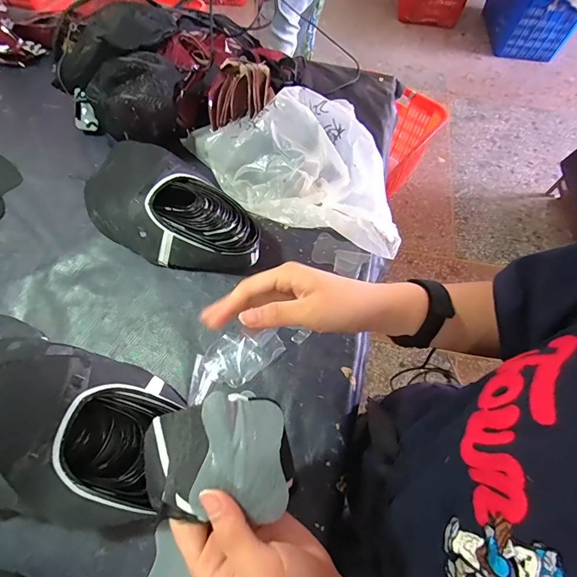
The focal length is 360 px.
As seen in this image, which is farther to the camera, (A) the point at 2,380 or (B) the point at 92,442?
(B) the point at 92,442

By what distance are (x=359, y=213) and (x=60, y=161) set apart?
2.068ft

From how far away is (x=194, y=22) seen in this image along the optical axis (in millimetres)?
765

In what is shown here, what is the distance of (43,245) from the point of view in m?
0.604

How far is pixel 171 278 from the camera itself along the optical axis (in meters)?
0.585

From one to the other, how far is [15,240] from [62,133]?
0.317 metres

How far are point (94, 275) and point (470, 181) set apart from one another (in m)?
1.775

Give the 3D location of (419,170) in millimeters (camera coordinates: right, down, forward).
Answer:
(658, -590, 1806)

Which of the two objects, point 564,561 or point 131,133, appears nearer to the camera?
point 564,561

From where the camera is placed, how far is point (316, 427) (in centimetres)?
48.3

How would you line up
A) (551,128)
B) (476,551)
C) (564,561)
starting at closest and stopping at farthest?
(564,561) < (476,551) < (551,128)

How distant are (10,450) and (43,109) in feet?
2.594

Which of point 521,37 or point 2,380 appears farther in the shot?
point 521,37

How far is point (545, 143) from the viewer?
188.1 centimetres

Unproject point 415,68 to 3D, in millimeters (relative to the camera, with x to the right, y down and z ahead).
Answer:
(772, -1341, 2196)

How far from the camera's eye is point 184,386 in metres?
0.515

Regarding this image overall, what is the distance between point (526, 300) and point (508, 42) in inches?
101.63

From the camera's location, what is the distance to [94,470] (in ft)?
1.348

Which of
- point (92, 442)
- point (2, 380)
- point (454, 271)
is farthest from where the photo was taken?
point (454, 271)

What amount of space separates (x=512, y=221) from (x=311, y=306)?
1.727m

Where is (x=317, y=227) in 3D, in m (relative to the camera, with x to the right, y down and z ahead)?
(0.049, -0.102, 0.605)

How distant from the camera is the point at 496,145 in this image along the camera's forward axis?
1.893 metres

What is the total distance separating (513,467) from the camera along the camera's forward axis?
0.205 metres
